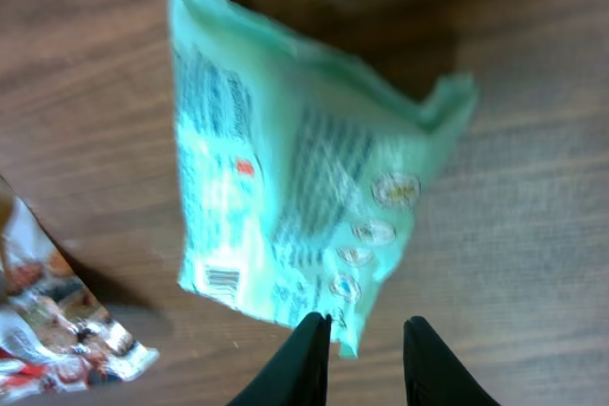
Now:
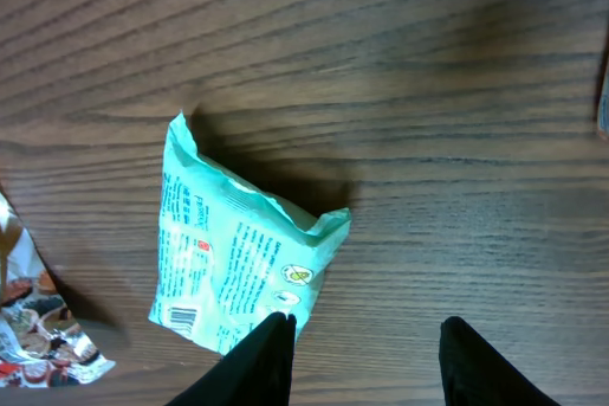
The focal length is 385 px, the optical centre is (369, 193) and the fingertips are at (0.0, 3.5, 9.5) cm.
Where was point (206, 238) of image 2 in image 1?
[248, 153]
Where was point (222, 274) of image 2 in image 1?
[278, 203]
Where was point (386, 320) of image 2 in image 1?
[504, 254]
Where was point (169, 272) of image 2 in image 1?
[199, 216]
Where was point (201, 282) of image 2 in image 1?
[245, 226]
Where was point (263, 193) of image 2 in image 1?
[340, 55]
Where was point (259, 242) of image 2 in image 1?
[338, 141]
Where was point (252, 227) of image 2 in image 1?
[325, 118]
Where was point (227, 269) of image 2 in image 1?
[286, 194]
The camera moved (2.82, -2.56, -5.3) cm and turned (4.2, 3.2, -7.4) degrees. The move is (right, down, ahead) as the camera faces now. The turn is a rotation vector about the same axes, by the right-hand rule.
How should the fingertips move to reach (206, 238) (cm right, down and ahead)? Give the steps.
In image 1: (248, 153)
Lens distortion: small
Corrected for the turn = (248, 153) rotated by (-4.2, -3.2, 7.4) degrees = (229, 164)
Parallax in y = 164 - 238 = -74 px
Pixels from centre = 164 - 193 = -29 px
Depth = (focal length * move down - pixels from centre * move ahead) / parallax = (385 * (-2.56) - (-29) * (-5.3)) / (-74) = (-985.6 - 153.7) / (-74) = -1139.3 / (-74) = 15.4 cm
Right of the camera = (x - centre x) * depth / focal length = (206 - 369) * 15.4 / 385 = -6.5 cm
Down from the camera = (y - centre y) * depth / focal length = (238 - 193) * 15.4 / 385 = 1.8 cm
From the fingertips = (right, down, depth) - fingertips = (-6.5, 1.8, 15.4) - (0.0, 3.5, 9.5) = (-6.5, -1.7, 5.9) cm
Between the fingers? no
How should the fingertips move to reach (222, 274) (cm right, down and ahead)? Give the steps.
In image 1: (278, 203)
Lens distortion: small
Corrected for the turn = (278, 203) rotated by (-4.2, -3.2, 7.4) degrees = (252, 218)
Parallax in y = 218 - 274 = -56 px
Pixels from centre = 218 - 193 = 25 px
Depth = (focal length * move down - pixels from centre * move ahead) / parallax = (385 * (-2.56) - 25 * (-5.3)) / (-56) = (-985.6 - (-132.5)) / (-56) = -853.1 / (-56) = 15.2 cm
Right of the camera = (x - centre x) * depth / focal length = (222 - 369) * 15.2 / 385 = -5.8 cm
Down from the camera = (y - centre y) * depth / focal length = (274 - 193) * 15.2 / 385 = 3.2 cm
From the fingertips = (right, down, depth) - fingertips = (-5.8, 3.2, 15.2) - (0.0, 3.5, 9.5) = (-5.8, -0.3, 5.7) cm
Between the fingers? no
